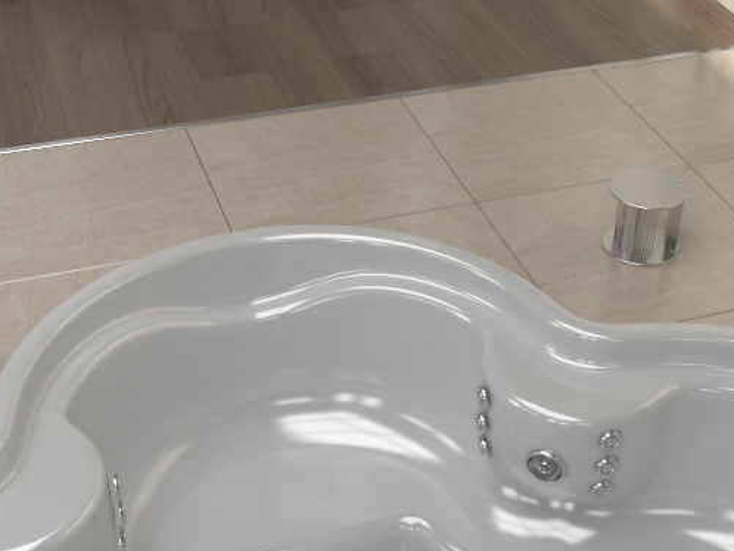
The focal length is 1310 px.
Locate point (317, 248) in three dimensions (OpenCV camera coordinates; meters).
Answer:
(-0.10, -0.05, 2.58)

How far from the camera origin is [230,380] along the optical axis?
2649 millimetres

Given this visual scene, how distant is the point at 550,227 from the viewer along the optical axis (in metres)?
2.62

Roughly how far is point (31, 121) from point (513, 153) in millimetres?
1070

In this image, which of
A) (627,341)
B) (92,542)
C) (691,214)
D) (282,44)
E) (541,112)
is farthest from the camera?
(282,44)

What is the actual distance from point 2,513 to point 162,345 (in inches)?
21.6

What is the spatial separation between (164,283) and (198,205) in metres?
0.24

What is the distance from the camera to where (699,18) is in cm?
347

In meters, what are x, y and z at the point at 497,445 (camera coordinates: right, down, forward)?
(0.24, 0.31, 2.35)

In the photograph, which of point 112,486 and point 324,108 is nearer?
point 112,486

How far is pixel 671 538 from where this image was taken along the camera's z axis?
7.91 feet

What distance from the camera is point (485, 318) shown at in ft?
8.04

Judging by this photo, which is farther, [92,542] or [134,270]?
[134,270]

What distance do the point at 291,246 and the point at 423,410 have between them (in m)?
0.43

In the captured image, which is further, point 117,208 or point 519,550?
point 117,208

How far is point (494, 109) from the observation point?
3.04 m

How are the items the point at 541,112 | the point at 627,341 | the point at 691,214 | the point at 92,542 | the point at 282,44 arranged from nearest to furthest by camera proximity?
the point at 92,542 < the point at 627,341 < the point at 691,214 < the point at 541,112 < the point at 282,44

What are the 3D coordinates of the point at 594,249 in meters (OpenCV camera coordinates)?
(0.45, -0.05, 2.55)

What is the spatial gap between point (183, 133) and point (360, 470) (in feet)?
2.85

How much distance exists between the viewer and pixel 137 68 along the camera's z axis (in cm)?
321

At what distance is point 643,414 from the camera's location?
7.35ft

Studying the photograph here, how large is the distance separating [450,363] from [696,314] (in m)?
0.49

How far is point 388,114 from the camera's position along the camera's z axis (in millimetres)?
3021
